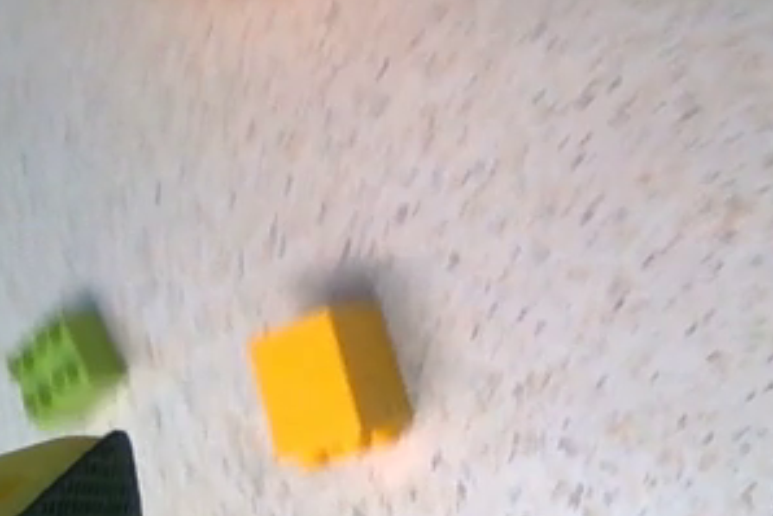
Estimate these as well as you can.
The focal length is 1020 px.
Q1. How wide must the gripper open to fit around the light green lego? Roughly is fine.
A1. It's about 37 millimetres across.

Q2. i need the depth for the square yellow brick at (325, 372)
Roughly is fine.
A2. I'd estimate 299 millimetres.

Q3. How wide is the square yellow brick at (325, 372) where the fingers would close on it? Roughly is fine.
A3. That'd be about 42 millimetres.

